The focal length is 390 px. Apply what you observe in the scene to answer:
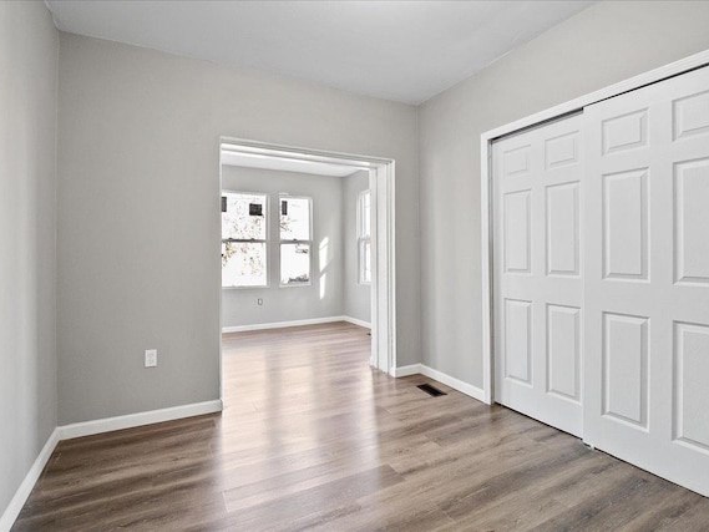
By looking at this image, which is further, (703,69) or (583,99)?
(583,99)

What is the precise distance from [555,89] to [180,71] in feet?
8.67

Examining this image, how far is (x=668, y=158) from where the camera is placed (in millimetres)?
1932

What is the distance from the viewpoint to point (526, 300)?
2.79 metres

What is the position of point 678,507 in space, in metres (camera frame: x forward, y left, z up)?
(1.76, -1.50, -1.11)

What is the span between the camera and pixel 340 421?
276 cm

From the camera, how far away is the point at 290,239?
22.3ft

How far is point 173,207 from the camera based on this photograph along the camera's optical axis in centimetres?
286

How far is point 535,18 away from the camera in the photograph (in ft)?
7.98

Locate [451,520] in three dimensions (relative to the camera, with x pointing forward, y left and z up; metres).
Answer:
(1.71, -0.43, -1.13)

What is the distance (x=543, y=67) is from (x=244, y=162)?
4.68 m

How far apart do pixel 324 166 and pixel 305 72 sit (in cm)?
325

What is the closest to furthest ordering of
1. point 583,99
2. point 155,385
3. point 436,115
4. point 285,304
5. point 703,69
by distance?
point 703,69 → point 583,99 → point 155,385 → point 436,115 → point 285,304

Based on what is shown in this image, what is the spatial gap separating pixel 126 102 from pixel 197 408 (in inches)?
88.4

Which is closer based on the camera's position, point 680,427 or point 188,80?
point 680,427

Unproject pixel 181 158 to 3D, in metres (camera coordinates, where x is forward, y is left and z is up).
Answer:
(2.88, 1.27, 0.79)

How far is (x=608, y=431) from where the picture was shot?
2.24 meters

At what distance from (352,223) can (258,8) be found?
478 centimetres

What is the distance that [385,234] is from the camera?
3.82m

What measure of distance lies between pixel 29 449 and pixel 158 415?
858mm

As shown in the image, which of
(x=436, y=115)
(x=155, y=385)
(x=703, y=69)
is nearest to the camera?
(x=703, y=69)

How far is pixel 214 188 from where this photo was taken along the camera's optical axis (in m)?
2.98

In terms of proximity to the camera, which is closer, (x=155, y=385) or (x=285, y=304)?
(x=155, y=385)
